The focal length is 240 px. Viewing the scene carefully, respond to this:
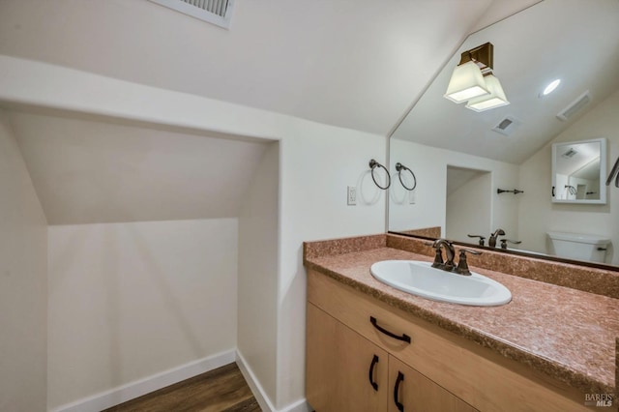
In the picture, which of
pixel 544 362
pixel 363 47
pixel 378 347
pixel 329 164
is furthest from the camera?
pixel 329 164

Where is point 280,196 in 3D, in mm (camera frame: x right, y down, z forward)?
(-146, -47, 1241)

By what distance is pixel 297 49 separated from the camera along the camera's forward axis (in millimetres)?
1046

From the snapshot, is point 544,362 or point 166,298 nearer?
point 544,362

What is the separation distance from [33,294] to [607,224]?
2476 mm

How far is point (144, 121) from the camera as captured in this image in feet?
3.22

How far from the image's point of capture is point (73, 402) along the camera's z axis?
1342 millimetres

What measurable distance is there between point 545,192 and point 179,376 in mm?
2341

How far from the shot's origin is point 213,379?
1.64 metres

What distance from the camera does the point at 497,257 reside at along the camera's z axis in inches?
44.9

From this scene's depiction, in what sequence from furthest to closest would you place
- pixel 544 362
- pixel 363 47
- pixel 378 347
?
pixel 363 47, pixel 378 347, pixel 544 362

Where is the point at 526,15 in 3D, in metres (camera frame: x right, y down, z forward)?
(0.99, -0.87, 1.11)

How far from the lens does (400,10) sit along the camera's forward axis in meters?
1.04

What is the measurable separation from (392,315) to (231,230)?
127 centimetres

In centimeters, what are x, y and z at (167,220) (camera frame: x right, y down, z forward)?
(-91, 10, 156)

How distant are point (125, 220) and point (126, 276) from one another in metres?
0.34

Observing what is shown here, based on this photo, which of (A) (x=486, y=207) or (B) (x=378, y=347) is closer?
(B) (x=378, y=347)

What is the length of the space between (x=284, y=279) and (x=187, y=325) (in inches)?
35.9

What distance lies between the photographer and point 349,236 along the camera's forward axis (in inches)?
59.1

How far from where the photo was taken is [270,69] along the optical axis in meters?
1.07

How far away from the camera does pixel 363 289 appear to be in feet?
3.18

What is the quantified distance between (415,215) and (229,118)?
1272 millimetres

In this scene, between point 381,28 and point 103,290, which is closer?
point 381,28
